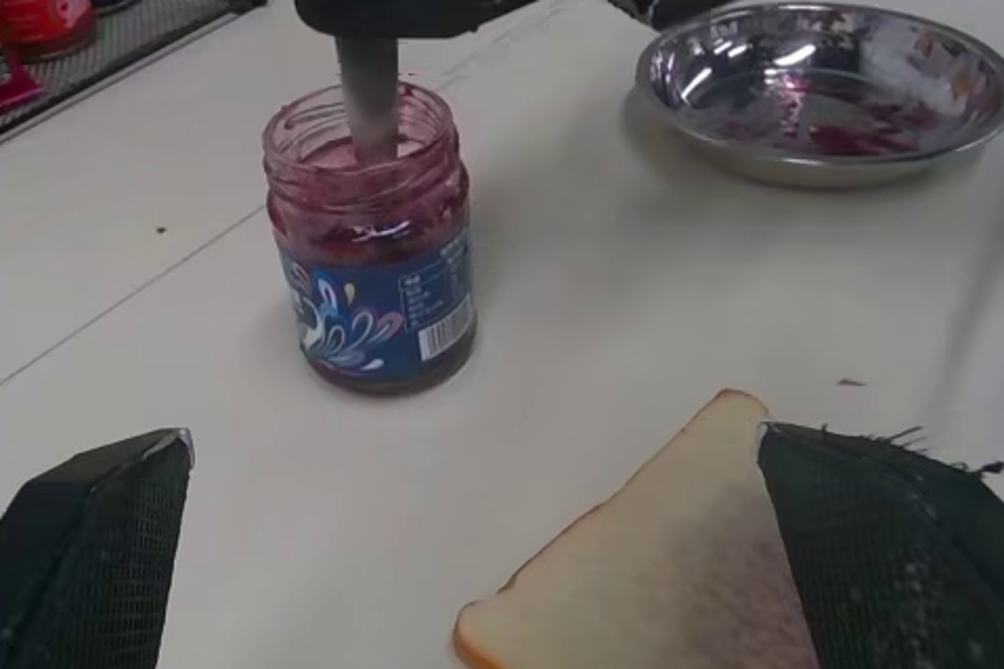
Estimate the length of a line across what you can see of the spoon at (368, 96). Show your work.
Physical size ≈ 1.4 cm
Endpoints: (344, 96), (397, 96)
Apparent size = 397 − 344 = 53 px
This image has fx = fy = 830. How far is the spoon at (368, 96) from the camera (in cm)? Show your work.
Distance = focal length × physical size ÷ apparent size = 830 × 1.4 ÷ 53 = 21.9 cm
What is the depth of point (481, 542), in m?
0.215
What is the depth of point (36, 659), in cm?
6.2
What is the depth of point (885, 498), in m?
0.077
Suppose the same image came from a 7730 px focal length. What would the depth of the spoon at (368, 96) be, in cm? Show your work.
Distance = focal length × physical size ÷ apparent size = 7730 × 1.4 ÷ 53 = 204.2 cm
